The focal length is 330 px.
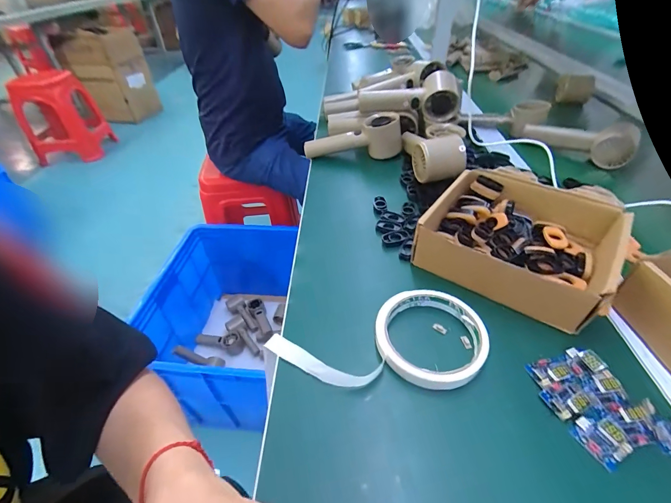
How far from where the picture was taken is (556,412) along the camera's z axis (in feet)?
0.79

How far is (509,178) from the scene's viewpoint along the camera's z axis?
0.38m

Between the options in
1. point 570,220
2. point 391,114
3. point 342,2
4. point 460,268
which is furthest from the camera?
point 342,2

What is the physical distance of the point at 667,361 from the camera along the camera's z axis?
0.854ft

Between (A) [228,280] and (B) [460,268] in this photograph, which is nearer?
(B) [460,268]

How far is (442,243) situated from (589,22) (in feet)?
4.84

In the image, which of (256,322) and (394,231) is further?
(256,322)

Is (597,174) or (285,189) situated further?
(285,189)

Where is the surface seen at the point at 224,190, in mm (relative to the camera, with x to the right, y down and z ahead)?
(-344, -188, 1022)

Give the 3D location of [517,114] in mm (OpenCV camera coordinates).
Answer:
(312, -235, 566)

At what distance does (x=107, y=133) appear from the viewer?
1819mm

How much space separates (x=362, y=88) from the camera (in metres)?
0.57

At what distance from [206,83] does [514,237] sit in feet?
2.67

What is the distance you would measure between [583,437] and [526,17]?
248.5 cm

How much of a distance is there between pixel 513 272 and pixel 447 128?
28.4cm

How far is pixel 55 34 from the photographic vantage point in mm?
2017

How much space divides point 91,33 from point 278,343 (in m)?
2.46

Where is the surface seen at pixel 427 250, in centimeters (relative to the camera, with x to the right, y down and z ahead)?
(9.4, -0.1, 33.7)

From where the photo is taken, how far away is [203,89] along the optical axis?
0.86 m

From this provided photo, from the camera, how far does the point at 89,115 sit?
182.6 centimetres

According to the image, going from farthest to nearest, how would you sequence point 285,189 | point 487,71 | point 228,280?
point 228,280 → point 285,189 → point 487,71

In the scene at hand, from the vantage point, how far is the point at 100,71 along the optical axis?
73.80 inches

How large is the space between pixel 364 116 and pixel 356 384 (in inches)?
17.61
